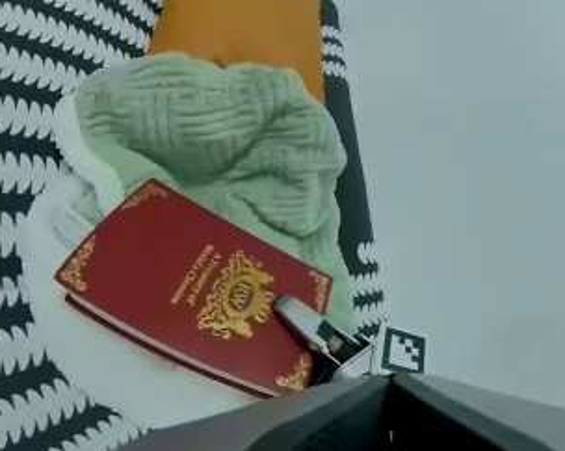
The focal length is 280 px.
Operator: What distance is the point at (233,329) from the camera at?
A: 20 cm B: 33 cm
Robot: B
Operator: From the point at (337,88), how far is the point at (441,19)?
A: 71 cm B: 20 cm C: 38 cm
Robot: C
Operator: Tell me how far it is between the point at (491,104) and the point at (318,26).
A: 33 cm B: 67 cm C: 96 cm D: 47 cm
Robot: D
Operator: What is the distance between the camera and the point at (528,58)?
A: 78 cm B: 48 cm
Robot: B
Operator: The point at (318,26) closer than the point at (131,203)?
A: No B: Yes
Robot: A
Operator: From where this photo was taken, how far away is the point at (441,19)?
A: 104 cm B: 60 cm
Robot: B
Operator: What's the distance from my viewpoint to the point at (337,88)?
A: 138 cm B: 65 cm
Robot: B
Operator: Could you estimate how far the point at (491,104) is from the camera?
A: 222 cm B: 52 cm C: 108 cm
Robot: B
